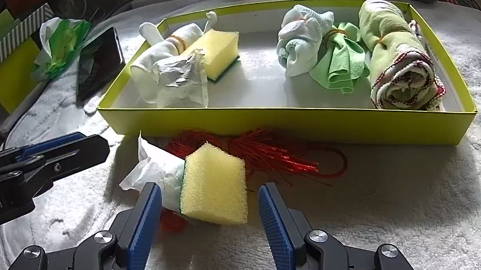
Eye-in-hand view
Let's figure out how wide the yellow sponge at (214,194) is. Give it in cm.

Somewhere near 3.2 centimetres.

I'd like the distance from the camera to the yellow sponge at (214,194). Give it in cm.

I'd say 11.7 centimetres.

